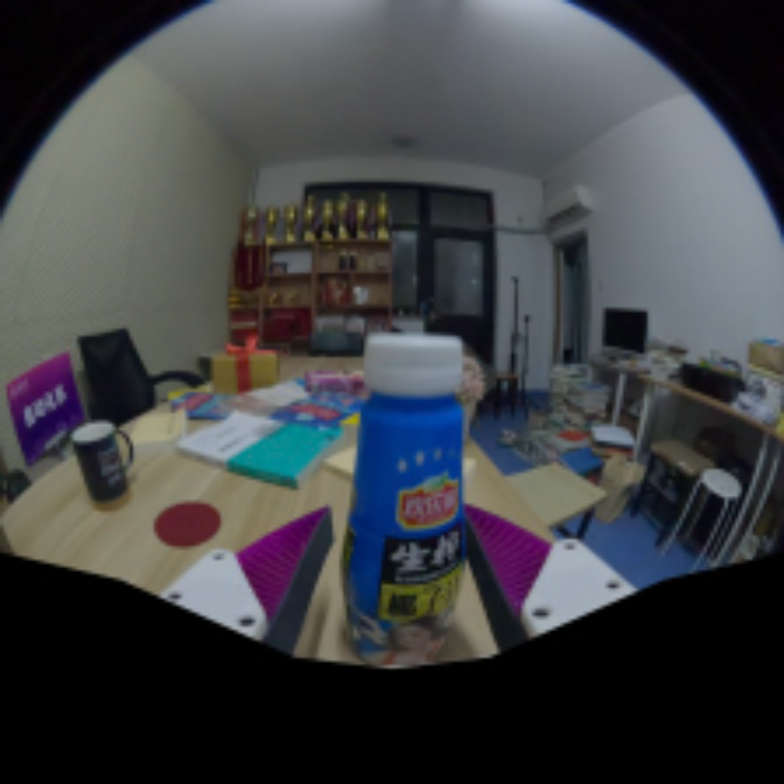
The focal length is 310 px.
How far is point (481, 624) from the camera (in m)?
0.170
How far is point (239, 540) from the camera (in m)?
0.257
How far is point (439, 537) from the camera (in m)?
0.104
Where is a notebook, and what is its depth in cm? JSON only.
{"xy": [288, 456], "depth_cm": 42.8}
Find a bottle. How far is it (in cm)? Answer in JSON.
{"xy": [404, 544], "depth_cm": 10.1}
